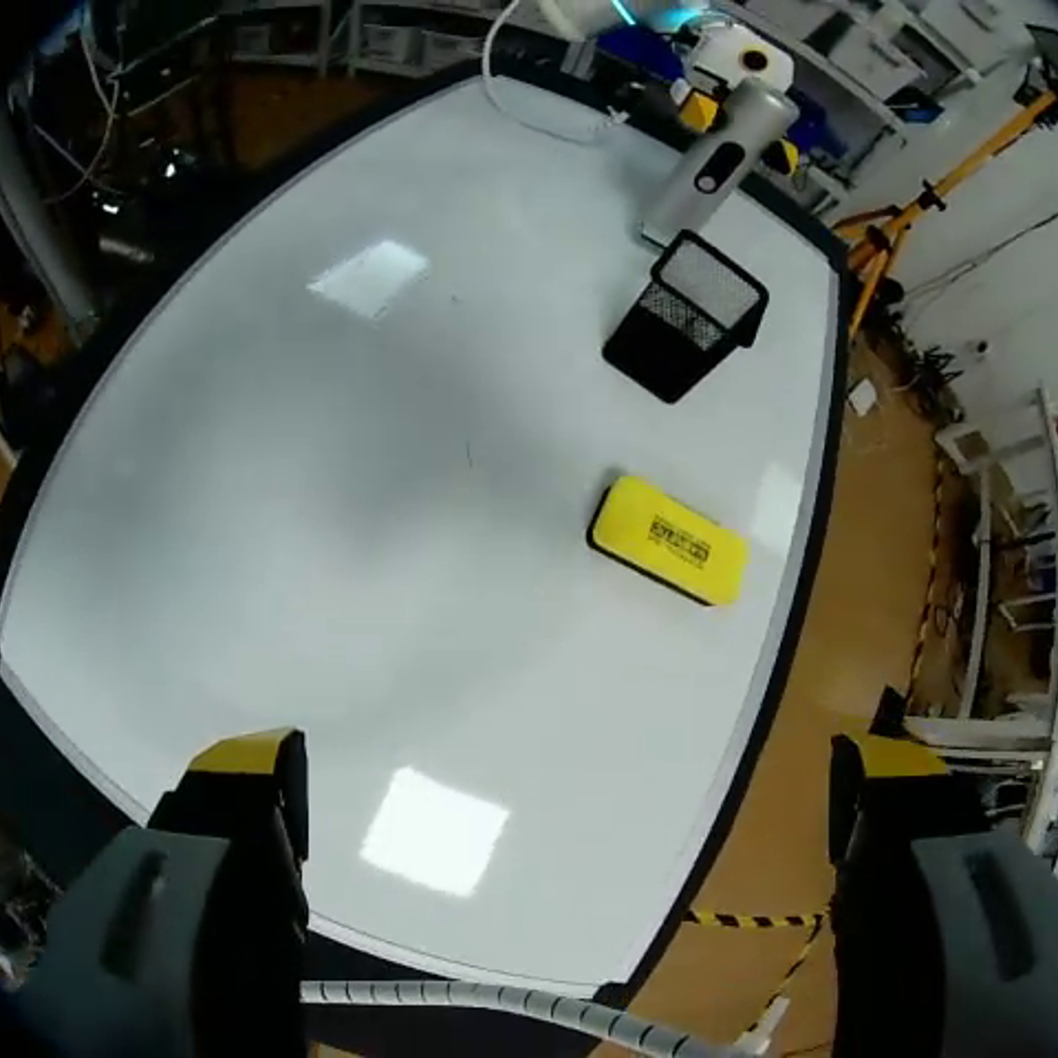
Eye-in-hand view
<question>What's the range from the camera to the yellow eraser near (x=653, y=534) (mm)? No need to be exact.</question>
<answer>295 millimetres.</answer>
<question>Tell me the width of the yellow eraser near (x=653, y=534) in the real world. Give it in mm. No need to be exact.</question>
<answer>52 millimetres.</answer>
